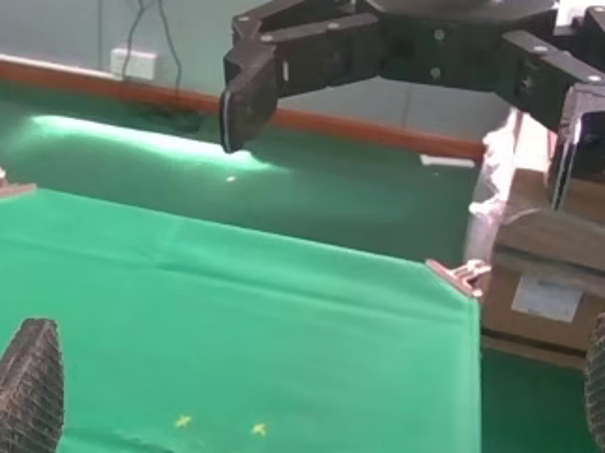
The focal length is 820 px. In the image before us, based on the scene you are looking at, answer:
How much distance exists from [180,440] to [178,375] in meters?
0.08

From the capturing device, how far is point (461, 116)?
10.433 feet

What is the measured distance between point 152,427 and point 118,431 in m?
0.03

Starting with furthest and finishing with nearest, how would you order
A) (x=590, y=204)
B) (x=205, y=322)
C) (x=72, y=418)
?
(x=590, y=204) → (x=205, y=322) → (x=72, y=418)

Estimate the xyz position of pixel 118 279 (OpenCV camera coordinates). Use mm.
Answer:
(-187, 55, 821)

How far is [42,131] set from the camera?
2.97 meters

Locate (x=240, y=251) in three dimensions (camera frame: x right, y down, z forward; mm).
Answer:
(-68, 29, 891)

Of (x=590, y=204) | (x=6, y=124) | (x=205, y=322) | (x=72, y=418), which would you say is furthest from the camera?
(x=6, y=124)

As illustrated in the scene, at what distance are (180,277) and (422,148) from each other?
245.9 centimetres

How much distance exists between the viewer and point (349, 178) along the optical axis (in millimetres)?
2897

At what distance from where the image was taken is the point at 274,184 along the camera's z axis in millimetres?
2797

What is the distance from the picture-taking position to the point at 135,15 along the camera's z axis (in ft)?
10.35

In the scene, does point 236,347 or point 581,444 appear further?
point 581,444

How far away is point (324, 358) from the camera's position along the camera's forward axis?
74.4 cm

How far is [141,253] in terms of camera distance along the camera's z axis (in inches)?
34.23

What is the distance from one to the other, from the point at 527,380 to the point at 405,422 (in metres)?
1.39

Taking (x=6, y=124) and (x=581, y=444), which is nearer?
(x=581, y=444)

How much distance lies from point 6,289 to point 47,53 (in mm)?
2715

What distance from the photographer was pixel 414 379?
0.73 m

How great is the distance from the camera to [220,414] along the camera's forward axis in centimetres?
66.2

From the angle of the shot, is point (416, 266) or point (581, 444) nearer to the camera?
point (416, 266)

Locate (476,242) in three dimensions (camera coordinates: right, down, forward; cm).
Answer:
(42.8, 4.3, 203.4)

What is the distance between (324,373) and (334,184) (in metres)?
2.14
